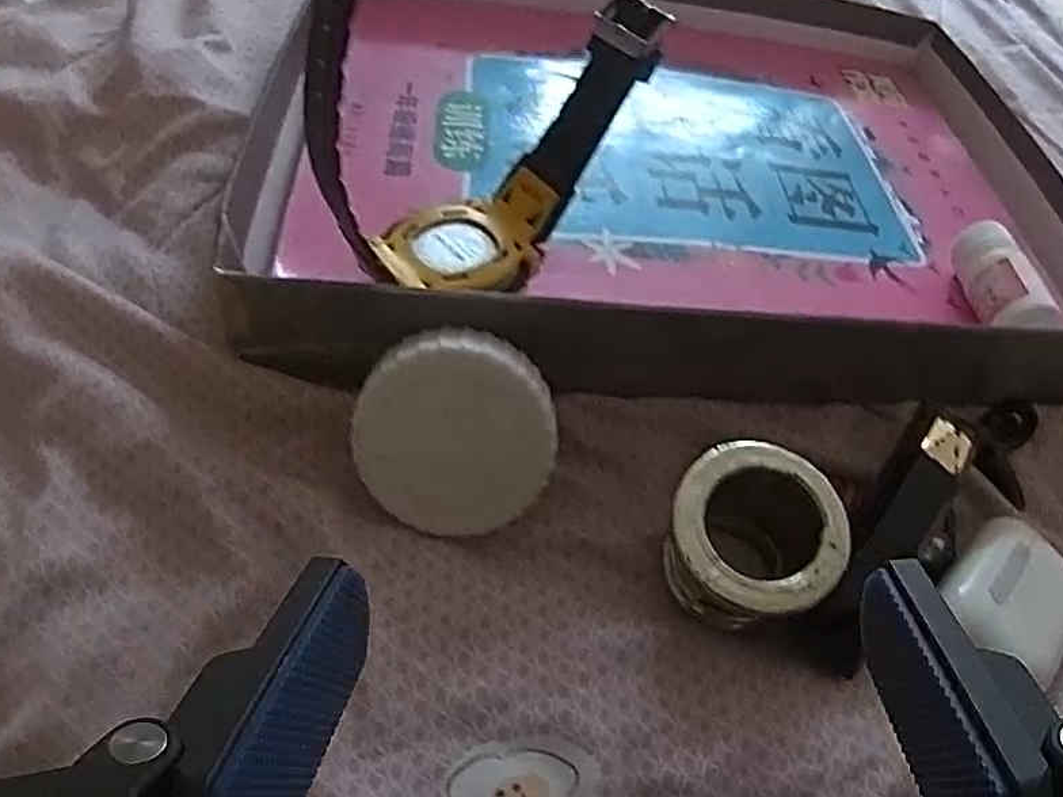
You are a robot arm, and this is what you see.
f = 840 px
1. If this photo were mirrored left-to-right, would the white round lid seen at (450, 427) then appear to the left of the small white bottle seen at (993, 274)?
No
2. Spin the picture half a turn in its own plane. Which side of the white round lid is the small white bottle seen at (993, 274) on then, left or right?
Left
